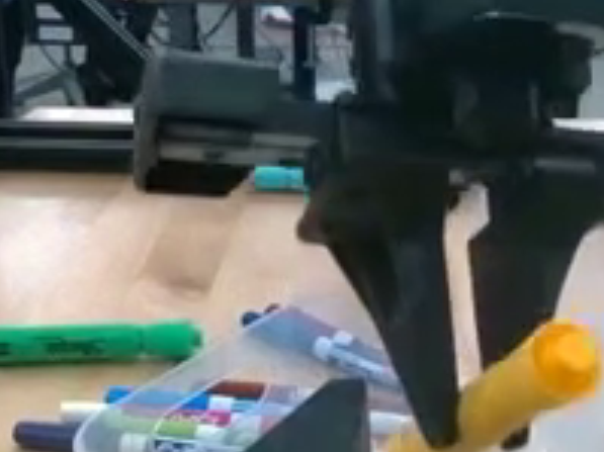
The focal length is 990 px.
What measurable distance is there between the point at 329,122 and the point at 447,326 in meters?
0.065

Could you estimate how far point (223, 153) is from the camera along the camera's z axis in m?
0.264

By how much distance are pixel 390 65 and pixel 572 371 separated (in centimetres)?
10.2

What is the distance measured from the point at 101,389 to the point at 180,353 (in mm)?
44

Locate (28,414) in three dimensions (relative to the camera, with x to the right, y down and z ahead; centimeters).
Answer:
(-12.3, 8.6, 45.7)

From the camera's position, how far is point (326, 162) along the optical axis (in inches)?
10.57

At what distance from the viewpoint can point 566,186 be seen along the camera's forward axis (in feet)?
0.894

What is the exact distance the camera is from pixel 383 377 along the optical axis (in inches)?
18.34

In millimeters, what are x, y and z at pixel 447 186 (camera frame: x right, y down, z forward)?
(41, -11, 269)

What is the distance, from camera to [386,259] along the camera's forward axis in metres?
0.276

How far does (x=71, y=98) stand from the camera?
2.902 ft

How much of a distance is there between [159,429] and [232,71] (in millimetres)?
155

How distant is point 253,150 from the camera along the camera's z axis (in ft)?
0.878

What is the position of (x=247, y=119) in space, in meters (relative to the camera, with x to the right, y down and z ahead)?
(-0.013, -0.026, 0.252)

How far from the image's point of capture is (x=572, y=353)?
0.216 metres

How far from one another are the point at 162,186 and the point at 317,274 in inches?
12.36

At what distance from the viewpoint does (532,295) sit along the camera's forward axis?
27.3 centimetres
